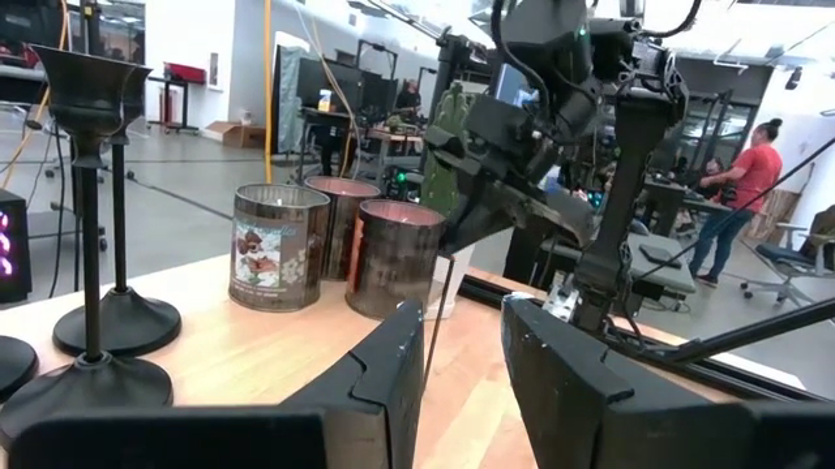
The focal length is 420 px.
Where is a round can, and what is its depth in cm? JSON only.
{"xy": [279, 223], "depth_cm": 31.7}
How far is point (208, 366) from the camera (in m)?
0.261
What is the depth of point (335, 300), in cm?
38.0
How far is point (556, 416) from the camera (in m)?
0.075
